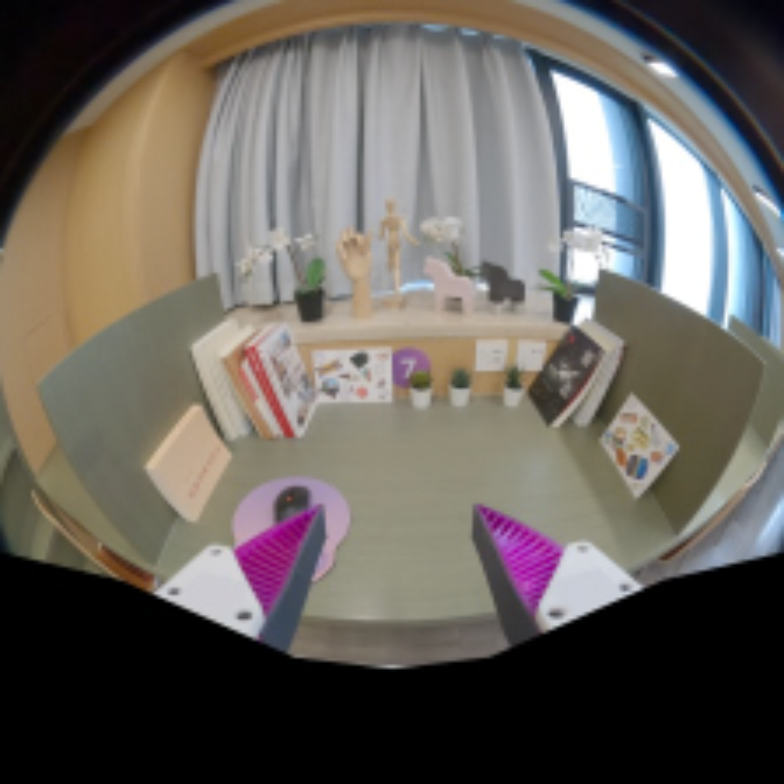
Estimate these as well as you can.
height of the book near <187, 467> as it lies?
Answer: ~145 millimeters
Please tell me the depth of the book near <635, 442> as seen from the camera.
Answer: ~520 millimeters
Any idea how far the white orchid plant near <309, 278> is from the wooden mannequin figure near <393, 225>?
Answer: ~283 millimeters
